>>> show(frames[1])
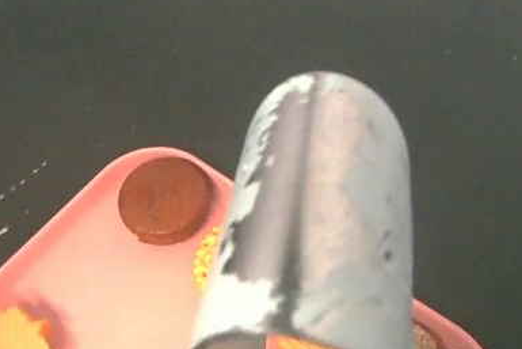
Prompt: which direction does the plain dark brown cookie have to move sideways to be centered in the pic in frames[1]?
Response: right

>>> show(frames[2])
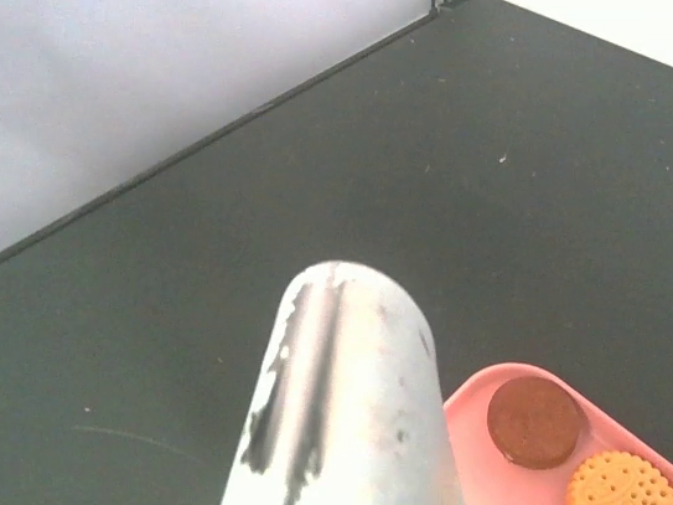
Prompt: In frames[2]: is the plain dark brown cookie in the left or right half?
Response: right

